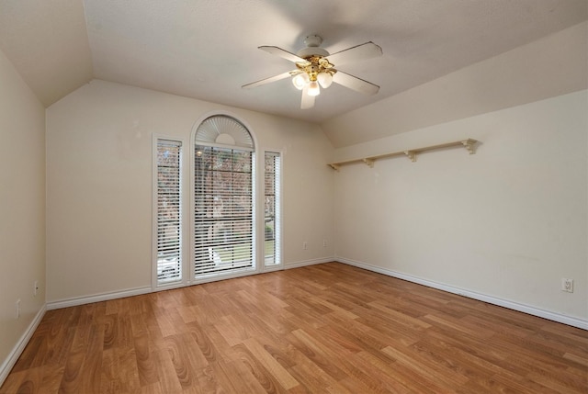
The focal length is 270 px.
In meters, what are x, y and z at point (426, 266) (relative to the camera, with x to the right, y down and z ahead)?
(1.87, 0.98, 3.82)

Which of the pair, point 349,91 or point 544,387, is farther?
point 349,91

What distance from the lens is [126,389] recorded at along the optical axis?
1713 mm

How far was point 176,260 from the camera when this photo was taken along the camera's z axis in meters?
3.71

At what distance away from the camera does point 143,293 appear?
345 cm

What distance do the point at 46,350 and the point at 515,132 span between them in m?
4.88

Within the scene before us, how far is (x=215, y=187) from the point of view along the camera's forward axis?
4.04 meters

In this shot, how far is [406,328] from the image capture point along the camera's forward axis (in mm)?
2523

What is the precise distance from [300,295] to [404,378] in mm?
1709

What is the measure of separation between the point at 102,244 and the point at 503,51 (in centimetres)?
474

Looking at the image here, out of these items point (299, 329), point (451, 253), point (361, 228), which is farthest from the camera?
point (361, 228)

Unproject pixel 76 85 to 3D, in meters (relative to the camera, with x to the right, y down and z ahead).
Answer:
(-2.41, -1.23, 3.01)

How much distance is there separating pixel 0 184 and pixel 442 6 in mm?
3358

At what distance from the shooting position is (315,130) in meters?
5.12

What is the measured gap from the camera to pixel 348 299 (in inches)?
128

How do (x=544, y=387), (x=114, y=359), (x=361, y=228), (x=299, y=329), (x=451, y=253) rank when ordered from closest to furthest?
(x=544, y=387) < (x=114, y=359) < (x=299, y=329) < (x=451, y=253) < (x=361, y=228)

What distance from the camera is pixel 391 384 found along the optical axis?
1762 mm

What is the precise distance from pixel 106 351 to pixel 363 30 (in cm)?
336

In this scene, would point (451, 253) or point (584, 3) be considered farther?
point (451, 253)

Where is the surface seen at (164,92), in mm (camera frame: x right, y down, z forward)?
(-1721, -1396, 3619)

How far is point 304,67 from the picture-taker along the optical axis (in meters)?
2.30

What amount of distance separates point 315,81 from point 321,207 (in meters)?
3.09

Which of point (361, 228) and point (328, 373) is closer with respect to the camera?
point (328, 373)
